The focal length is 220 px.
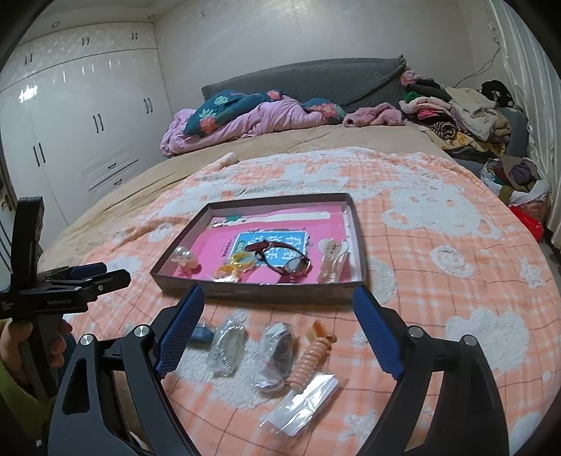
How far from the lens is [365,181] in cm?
51.0

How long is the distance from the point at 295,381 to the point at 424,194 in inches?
18.06

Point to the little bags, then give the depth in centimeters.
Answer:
(275,353), 18.7 centimeters

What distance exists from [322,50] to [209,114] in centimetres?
134.9

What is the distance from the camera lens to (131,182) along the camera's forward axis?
1.172 metres

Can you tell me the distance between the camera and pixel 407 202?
0.391m

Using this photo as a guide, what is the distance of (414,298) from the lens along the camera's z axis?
211 mm

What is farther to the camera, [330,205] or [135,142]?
[135,142]

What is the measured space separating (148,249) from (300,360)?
15.94 inches

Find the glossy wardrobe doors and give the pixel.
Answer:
[70, 116]

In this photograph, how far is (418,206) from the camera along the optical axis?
1.224 feet

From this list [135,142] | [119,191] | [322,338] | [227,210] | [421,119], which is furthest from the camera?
[135,142]

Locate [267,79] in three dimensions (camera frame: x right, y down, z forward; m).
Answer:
(-0.110, -1.524, 1.782)

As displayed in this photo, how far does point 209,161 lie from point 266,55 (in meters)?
1.675

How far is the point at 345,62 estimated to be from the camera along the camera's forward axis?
4.960ft

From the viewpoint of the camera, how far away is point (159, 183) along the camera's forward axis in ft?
2.995

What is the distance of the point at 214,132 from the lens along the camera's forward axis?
1.471 metres

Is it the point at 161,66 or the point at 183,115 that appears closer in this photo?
the point at 183,115

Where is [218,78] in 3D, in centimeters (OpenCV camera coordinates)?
(-71.2, -180.7, 201.6)
